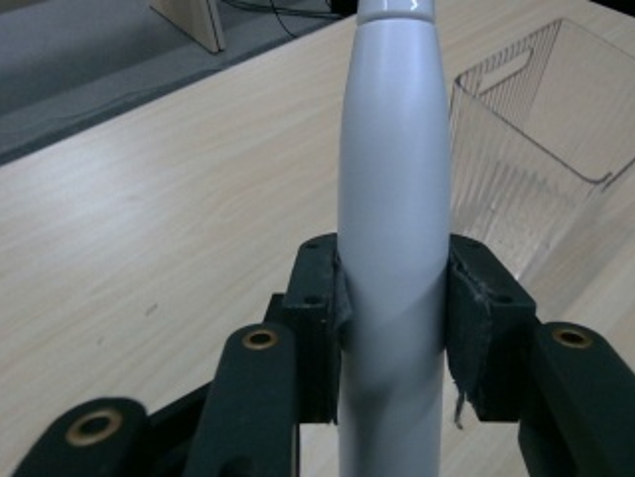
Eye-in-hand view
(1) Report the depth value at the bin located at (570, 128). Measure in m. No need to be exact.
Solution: about 0.29 m
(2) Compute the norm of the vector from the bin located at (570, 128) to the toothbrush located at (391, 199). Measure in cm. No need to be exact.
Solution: about 27 cm
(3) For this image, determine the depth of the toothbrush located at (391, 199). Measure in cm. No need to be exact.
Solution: about 8 cm
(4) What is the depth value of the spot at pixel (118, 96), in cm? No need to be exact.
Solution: about 155 cm
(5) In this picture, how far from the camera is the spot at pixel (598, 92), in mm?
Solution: about 261 mm
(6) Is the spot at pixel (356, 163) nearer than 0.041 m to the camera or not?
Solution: no
